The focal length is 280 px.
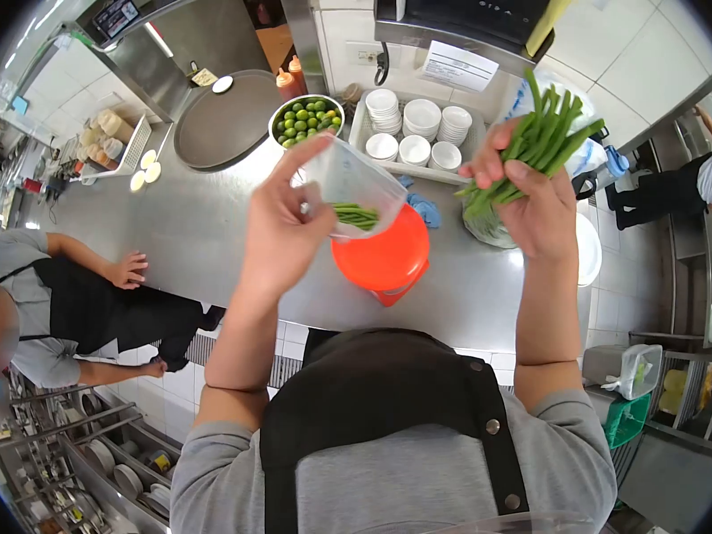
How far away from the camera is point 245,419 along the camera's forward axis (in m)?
0.26

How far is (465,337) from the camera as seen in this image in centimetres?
64.2

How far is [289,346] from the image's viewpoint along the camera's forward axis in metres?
1.46

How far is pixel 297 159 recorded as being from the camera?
0.22 m

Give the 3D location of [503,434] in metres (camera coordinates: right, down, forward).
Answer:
(0.131, 0.148, 0.182)

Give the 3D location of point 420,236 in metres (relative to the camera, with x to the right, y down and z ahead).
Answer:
(0.112, -0.054, 0.470)

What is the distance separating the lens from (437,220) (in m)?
0.60

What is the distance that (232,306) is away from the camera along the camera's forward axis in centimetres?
24.8

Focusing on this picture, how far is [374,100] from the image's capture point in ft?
1.89

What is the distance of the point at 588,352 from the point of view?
54.70 inches

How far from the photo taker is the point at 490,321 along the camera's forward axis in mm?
624

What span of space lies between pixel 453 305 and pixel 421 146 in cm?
39.6

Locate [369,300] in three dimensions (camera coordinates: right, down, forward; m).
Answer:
(0.033, 0.079, 0.650)
